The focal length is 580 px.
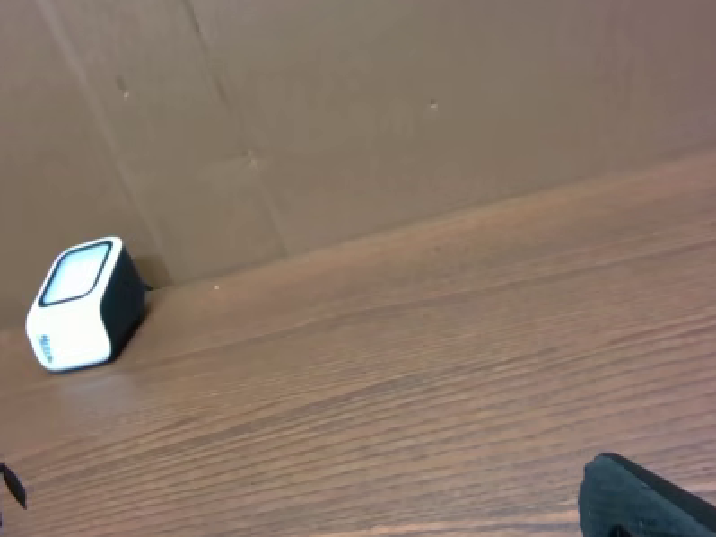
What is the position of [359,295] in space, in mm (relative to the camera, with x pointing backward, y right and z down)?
(-533, 1, 25)

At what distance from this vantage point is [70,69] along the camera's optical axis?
57.4 cm

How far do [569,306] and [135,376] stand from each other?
1.225ft

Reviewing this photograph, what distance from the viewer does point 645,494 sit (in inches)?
3.24

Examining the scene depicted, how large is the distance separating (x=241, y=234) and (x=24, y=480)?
329 millimetres

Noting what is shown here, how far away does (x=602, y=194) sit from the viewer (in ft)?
1.855

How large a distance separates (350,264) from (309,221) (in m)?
0.081

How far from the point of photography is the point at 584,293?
0.439 meters

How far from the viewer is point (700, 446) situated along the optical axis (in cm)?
30.1

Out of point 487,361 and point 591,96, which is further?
point 591,96

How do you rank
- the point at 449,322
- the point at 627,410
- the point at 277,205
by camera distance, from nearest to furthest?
1. the point at 627,410
2. the point at 449,322
3. the point at 277,205

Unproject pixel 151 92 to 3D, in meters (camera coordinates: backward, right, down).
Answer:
(-0.583, -0.213, -0.182)

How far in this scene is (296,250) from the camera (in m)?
0.659

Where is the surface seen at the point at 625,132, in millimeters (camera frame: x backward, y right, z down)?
(-580, 254, -131)

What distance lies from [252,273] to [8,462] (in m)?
0.299

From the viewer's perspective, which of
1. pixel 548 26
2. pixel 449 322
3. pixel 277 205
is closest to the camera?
pixel 449 322

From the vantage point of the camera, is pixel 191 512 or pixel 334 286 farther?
pixel 334 286

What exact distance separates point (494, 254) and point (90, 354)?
1.297 feet

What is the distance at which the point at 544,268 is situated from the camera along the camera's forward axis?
48.4 centimetres

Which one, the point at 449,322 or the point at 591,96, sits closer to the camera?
the point at 449,322

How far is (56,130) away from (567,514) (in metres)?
0.599

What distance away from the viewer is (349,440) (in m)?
0.371

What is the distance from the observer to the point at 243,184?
2.050 ft
